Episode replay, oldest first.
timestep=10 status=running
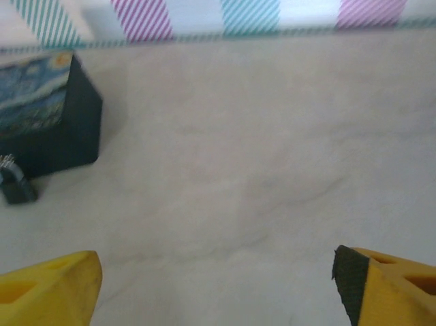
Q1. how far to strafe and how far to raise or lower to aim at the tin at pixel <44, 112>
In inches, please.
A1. 7.0 to the left, then 0.0 up

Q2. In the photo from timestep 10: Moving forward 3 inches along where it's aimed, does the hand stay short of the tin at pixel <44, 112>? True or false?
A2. true

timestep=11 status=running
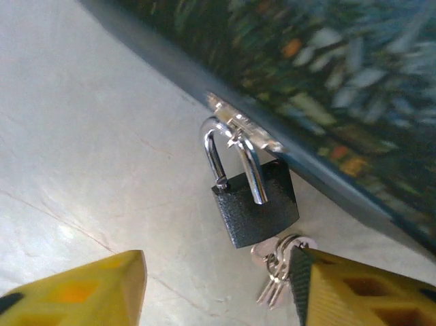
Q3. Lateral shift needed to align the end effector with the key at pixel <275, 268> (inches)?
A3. 1.1 to the right

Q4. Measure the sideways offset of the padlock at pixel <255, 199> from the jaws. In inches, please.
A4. 0.6 to the right

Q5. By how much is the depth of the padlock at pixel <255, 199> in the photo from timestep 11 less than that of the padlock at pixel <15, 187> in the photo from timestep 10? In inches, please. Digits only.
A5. 7.3

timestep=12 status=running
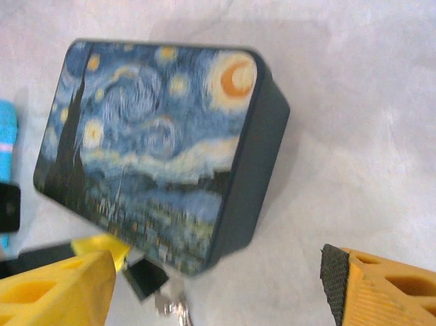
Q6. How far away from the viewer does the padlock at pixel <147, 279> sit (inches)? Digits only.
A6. 7.9

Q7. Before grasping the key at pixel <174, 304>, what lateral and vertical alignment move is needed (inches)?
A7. 1.4 to the left, then 5.4 down

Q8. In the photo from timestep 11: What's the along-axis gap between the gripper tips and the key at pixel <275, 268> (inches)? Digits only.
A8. 0.9

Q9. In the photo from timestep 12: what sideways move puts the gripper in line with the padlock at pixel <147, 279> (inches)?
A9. 2.1 to the left

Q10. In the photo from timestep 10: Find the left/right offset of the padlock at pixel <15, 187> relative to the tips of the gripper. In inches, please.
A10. 8.6 to the left

